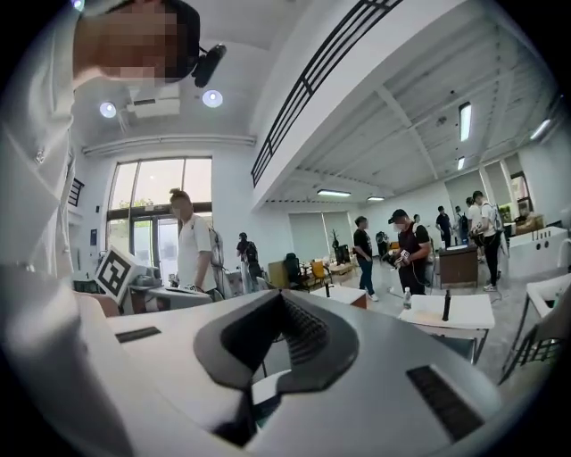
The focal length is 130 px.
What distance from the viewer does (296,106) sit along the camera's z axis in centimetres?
184.5

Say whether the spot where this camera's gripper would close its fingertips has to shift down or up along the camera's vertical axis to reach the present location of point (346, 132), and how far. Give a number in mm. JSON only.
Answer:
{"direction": "up", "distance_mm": 1473}

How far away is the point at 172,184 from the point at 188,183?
541 millimetres

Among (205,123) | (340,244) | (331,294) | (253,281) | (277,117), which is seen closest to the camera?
(331,294)

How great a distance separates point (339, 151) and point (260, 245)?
332.5cm

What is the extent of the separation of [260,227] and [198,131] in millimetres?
3850

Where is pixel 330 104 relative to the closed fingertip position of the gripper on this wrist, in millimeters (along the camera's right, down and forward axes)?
(511, -1317, 996)

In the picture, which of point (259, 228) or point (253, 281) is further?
point (259, 228)

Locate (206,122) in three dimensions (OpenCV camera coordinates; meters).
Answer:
(-2.498, -3.333, 3.442)

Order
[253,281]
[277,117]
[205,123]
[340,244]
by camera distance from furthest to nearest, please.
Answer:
[340,244]
[205,123]
[253,281]
[277,117]

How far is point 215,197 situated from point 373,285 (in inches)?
206.81

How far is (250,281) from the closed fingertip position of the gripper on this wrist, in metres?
3.34

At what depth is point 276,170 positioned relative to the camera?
2439 millimetres

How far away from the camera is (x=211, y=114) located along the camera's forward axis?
10.589ft

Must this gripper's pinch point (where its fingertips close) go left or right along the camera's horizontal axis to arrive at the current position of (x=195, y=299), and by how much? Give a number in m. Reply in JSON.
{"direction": "left", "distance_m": 0.127}

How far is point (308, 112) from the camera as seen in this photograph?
1.44 metres

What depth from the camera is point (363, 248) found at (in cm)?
262.2

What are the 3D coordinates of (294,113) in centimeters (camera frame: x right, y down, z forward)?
(20.9, -192.6, 195.5)

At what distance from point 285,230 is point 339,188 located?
2265mm

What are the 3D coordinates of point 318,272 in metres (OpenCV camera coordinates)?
(1.151, 1.541, 4.088)

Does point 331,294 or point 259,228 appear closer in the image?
point 331,294

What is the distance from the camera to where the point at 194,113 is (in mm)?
2933

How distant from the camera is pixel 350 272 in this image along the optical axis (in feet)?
15.25

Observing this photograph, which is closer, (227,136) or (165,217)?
(165,217)

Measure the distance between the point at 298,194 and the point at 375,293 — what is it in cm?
348.0

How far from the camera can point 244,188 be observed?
169.08 inches

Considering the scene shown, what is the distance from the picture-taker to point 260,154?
11.596 ft
